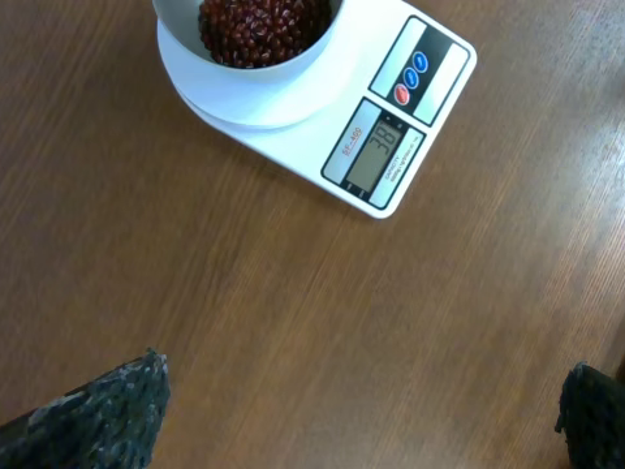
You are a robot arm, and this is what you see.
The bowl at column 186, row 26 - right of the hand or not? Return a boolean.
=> false
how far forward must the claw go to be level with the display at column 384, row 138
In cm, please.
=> 25
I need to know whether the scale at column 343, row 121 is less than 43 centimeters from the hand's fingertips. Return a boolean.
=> true
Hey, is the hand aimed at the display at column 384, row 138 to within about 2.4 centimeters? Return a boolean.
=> true
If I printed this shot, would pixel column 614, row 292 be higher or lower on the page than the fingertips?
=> higher
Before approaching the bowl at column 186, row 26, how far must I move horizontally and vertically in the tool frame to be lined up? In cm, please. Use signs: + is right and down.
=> (-12, -7)
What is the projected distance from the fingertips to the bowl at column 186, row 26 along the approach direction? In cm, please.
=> 24
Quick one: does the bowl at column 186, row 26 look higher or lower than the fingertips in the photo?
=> higher
